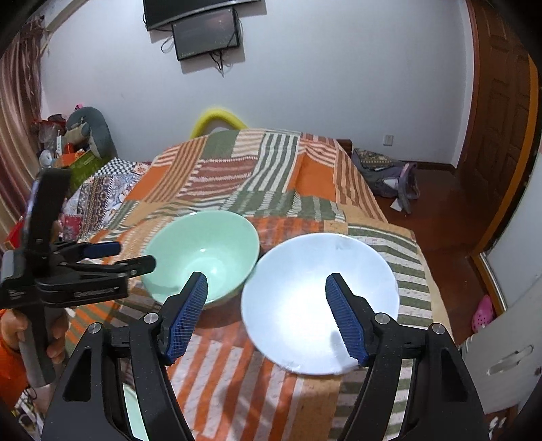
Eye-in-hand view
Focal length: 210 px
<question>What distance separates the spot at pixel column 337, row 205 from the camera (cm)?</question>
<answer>Somewhere near 35.4 centimetres.</answer>
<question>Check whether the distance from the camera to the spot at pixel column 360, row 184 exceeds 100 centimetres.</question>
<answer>No</answer>
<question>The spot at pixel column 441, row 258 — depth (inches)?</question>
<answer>It's about 33.6 inches away.</answer>
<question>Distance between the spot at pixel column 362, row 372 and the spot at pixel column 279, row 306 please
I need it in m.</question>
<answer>I'd say 0.114 metres.</answer>
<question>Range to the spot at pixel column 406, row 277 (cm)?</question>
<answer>I'd estimate 22.0 centimetres.</answer>
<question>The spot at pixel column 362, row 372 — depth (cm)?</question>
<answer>The depth is 14.6 centimetres.</answer>
